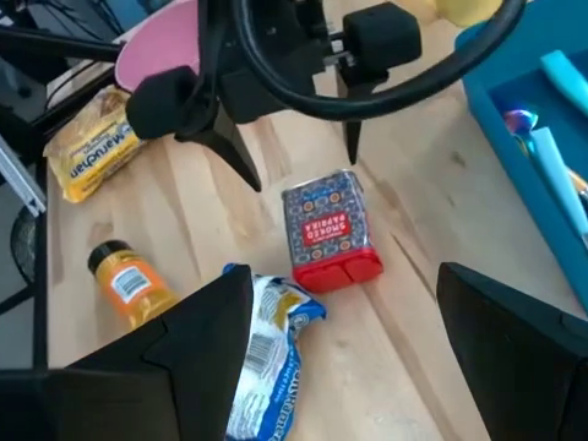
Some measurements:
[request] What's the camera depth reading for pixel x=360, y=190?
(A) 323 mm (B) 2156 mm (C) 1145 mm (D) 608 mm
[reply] (A)
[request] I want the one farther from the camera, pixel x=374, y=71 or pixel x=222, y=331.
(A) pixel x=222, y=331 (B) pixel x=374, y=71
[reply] (B)
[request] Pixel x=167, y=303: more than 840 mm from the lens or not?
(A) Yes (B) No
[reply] (B)
